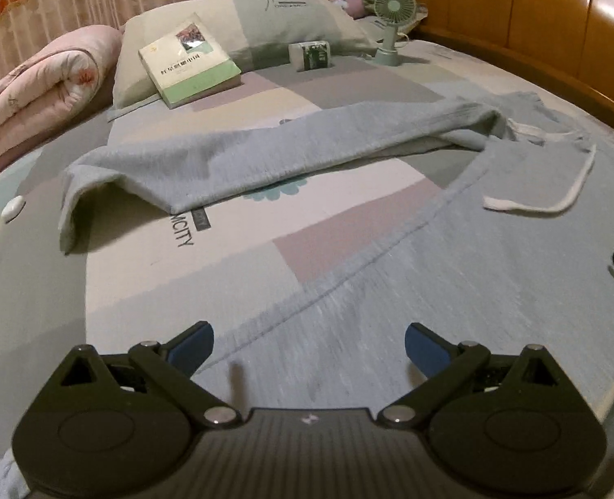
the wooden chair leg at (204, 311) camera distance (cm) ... no wooden chair leg in view
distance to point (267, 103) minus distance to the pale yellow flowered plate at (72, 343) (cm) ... pale yellow flowered plate not visible
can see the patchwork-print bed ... yes
